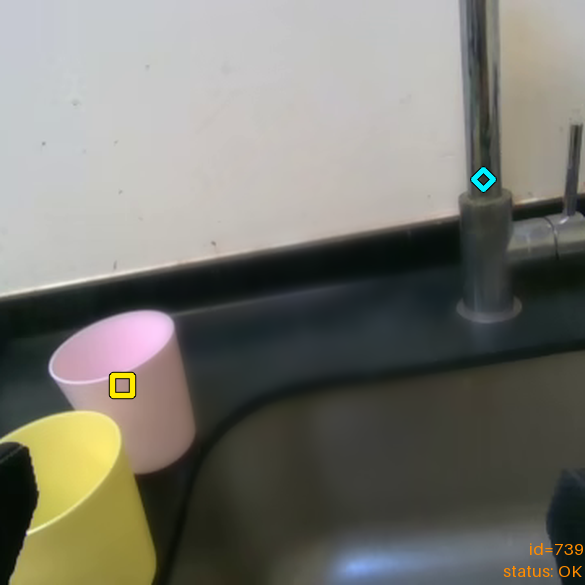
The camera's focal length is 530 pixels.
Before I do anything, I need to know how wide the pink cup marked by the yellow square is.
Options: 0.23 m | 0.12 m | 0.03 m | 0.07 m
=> 0.07 m
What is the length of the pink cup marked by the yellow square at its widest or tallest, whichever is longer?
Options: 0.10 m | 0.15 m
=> 0.10 m
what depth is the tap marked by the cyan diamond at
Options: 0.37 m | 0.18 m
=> 0.37 m
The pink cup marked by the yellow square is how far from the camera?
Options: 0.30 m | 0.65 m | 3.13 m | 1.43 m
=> 0.30 m
